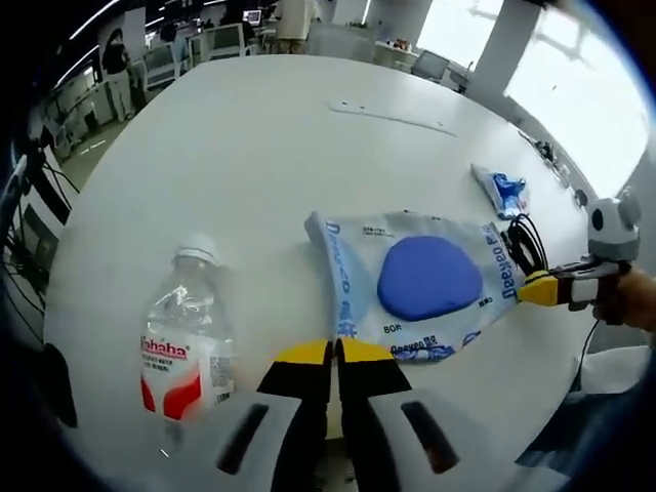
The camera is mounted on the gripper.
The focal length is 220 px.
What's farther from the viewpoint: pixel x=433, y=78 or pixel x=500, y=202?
Pixel x=433, y=78 is further.

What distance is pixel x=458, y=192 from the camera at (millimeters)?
The camera is 265 millimetres from pixel x=458, y=192.

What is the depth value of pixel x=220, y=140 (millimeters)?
I'd say 237 millimetres.

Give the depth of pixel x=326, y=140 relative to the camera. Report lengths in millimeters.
Around 264 millimetres.

